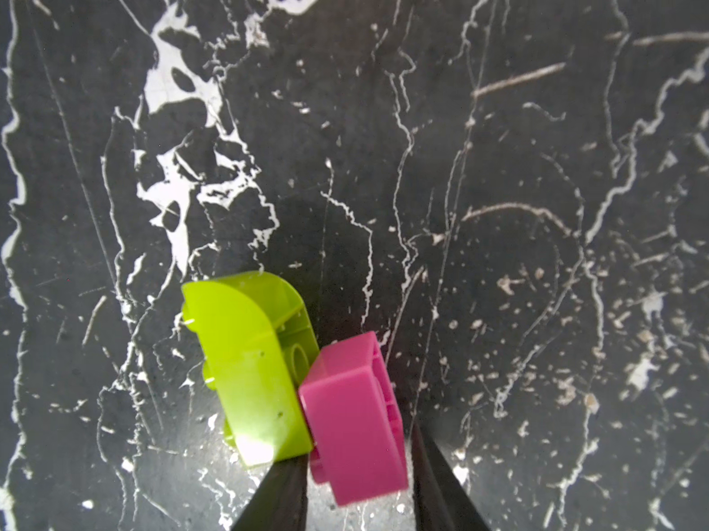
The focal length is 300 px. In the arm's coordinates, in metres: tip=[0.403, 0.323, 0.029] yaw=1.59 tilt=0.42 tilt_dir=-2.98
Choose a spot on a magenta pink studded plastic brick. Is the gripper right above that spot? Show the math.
Magenta pink studded plastic brick: at (348, 401)
Going straight down, the gripper lands at: (364, 445)
Error right in the picture ≈ -0.003 m
Error up in the picture ≈ 0.024 m
Picture right, in the arm's axes = (cos(yaw), sin(yaw)) = (cos(1.59), sin(1.59)) = (-0.019, 1.000)
Picture up, in the arm's axes = (-sin(yaw), cos(yaw)) = (-1.000, -0.019)
Move = error right · picture right + error up · picture up = -0.003 · (-0.019, 1.000) + 0.024 · (-1.000, -0.019) = (-0.024, -0.003) m
New position = tip + move = (0.403, 0.323) + (-0.024, -0.003) = (0.379, 0.320) m
Distance to move = √((-0.024)² + (-0.003)²) = 0.024 m
Lined up (within 0.02 m)? 0.024 ≥ 0.02, so no
